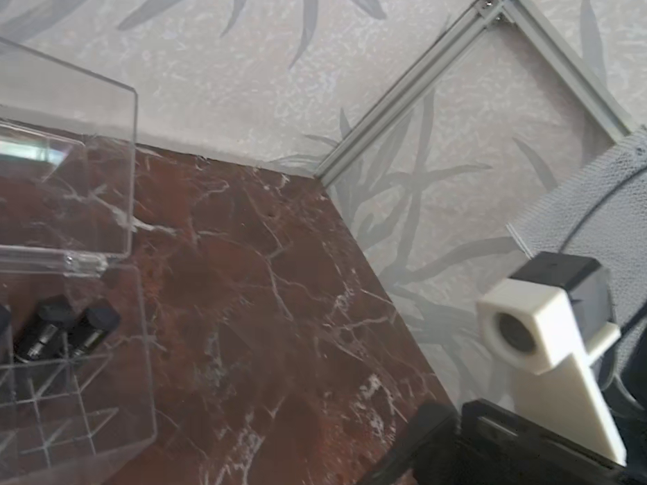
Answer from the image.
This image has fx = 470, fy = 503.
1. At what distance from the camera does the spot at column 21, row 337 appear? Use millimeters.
242 mm
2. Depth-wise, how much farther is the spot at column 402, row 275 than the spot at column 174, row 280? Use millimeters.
401 mm
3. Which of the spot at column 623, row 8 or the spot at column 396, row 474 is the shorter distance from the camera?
the spot at column 396, row 474
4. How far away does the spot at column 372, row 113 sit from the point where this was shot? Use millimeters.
828 mm
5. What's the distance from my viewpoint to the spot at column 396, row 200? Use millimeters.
838 mm
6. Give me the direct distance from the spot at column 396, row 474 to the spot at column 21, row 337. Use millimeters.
210 mm
